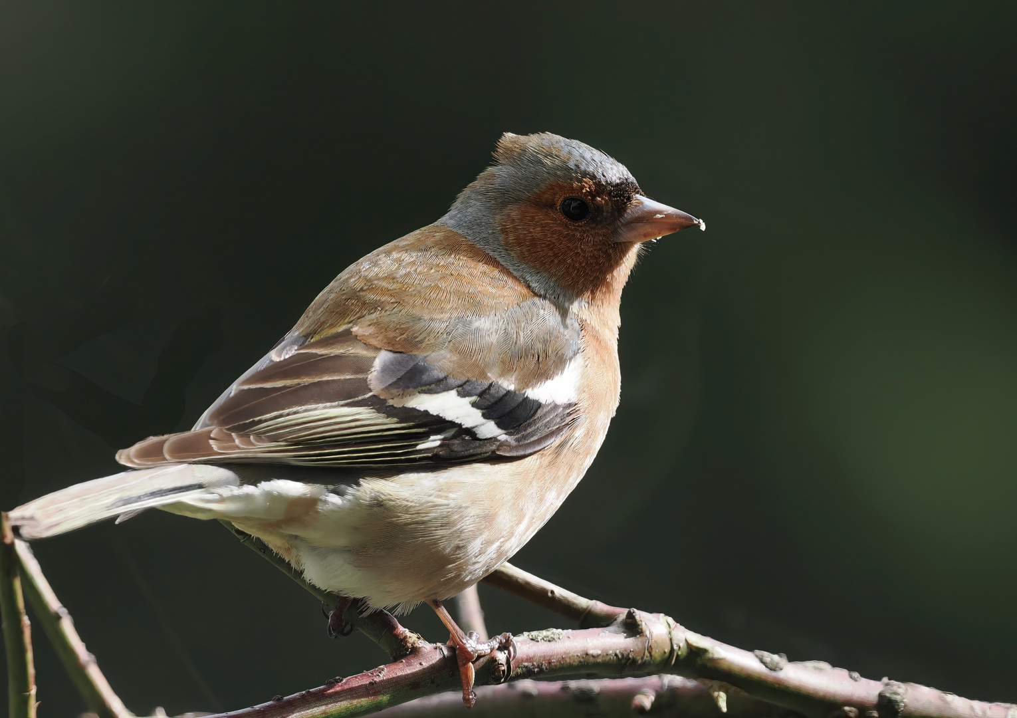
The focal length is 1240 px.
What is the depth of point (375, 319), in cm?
23.2
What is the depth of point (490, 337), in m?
0.236
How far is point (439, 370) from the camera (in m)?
0.227
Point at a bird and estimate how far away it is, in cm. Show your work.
Position in the image: (421, 397)
Edge pixels: (19, 534), (671, 209)
Span in the image = sqrt((671 - 19)^2 + (534 - 209)^2) = 729 px
Physical span ≈ 13.3 cm
Depth = focal length * physical span / span in the image = 1240 * 13.3 / 729 = 22.6 cm
